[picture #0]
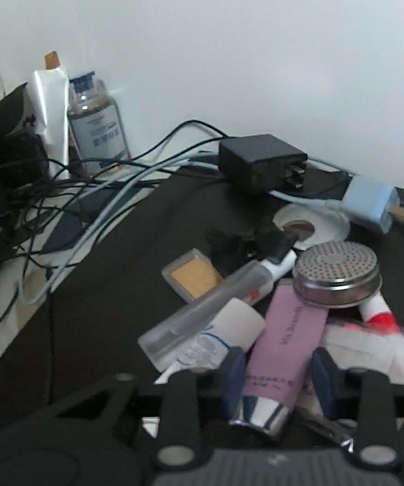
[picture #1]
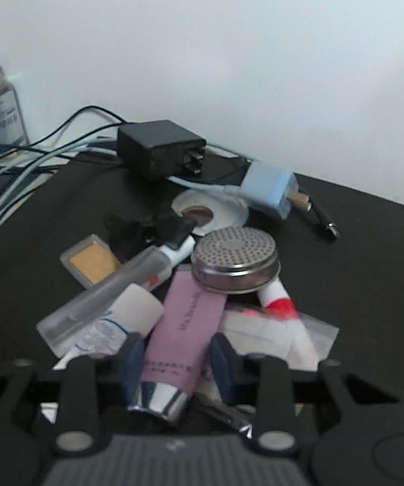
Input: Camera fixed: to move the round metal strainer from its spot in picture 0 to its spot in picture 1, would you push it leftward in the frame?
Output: yes
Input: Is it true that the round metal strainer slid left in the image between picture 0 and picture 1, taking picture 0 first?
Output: yes
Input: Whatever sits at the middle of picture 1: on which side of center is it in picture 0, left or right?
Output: right
